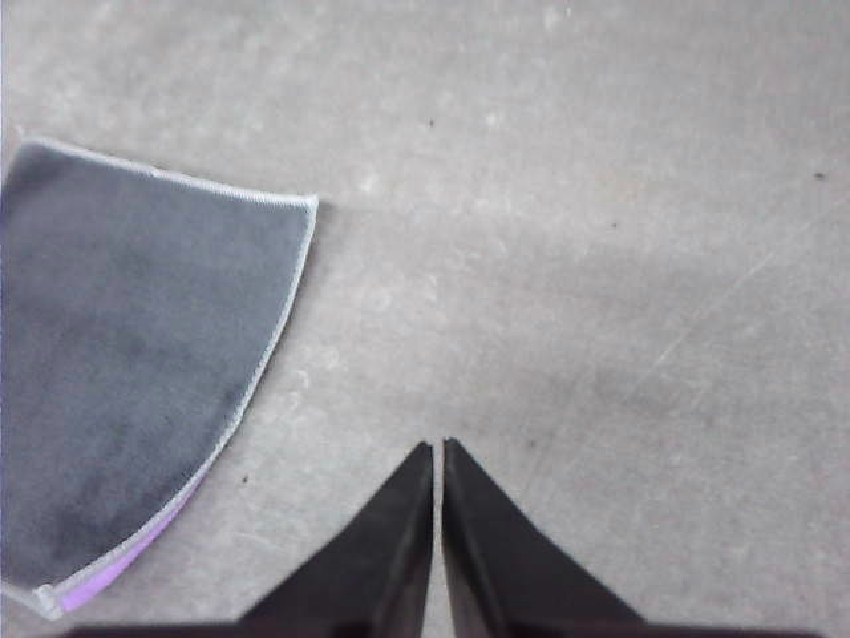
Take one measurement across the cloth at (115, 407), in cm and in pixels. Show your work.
True size: about 25.7 cm
Edge pixels: (73, 608), (165, 173)
Size in the image = sqrt((165 - 73)^2 + (608 - 173)^2) = 445 px
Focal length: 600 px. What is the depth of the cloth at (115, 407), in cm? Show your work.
Distance = focal length * true size / size in the image = 600 * 25.7 / 445 = 34.7 cm
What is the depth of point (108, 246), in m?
0.38
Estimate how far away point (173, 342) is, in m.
0.34
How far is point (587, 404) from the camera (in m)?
0.30
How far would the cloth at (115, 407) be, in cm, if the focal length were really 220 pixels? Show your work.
Distance = focal length * true size / size in the image = 220 * 25.7 / 445 = 12.7 cm
